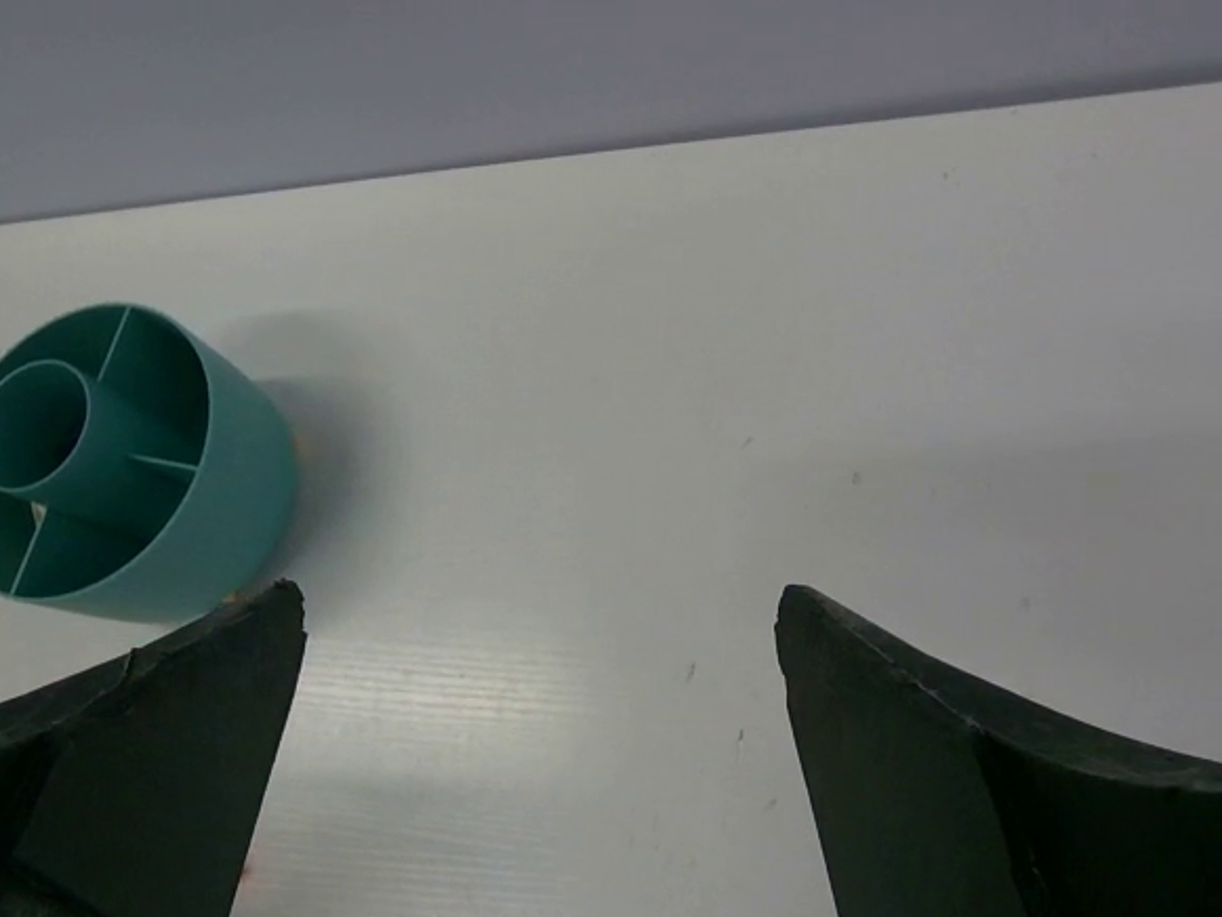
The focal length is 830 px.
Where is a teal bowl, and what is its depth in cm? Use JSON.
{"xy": [120, 467], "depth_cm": 37.0}
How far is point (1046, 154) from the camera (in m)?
0.416
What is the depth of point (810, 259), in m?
0.428
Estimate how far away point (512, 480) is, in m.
0.428
